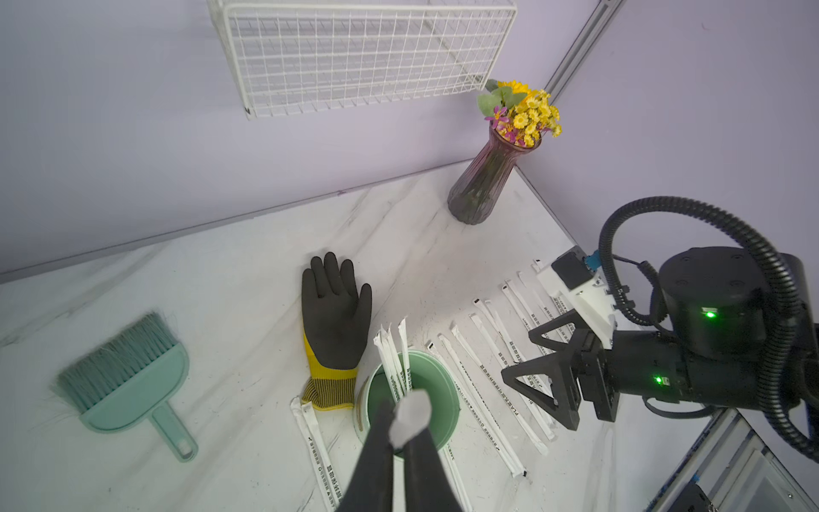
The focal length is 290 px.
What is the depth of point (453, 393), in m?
0.337
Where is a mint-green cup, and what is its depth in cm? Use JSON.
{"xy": [430, 376], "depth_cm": 36.5}
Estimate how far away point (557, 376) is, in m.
0.270
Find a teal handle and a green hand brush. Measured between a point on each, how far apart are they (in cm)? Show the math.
Teal handle: pixel (166, 422), depth ≈ 37.2 cm
Green hand brush: pixel (120, 385), depth ≈ 37.7 cm
Gap in the image plane ≈ 7.7 cm
Depth gap = 37.7 - 37.2 = 0.5 cm
Total distance = √(gap in the image plane² + depth gap²) = √(7.7² + 0.5²) = 7.7 cm
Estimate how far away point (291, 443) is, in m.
0.395
